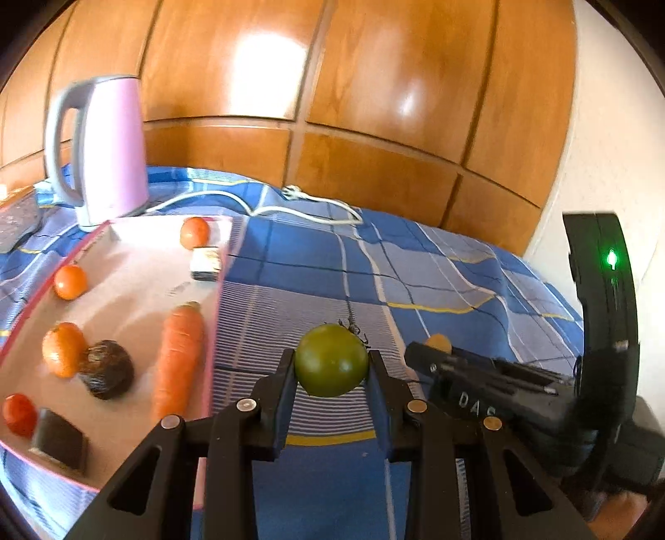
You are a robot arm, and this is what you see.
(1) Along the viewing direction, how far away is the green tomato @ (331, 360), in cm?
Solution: 10.2 cm or so.
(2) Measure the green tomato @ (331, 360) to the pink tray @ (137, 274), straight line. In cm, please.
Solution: 23.0 cm or so.
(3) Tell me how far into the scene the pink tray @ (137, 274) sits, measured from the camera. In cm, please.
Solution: Looks like 20.8 cm.
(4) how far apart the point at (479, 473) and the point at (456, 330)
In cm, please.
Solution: Estimated: 23.1 cm.
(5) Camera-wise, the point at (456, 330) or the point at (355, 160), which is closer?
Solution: That would be the point at (456, 330).
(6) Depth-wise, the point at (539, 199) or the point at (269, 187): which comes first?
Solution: The point at (269, 187) is nearer the lens.
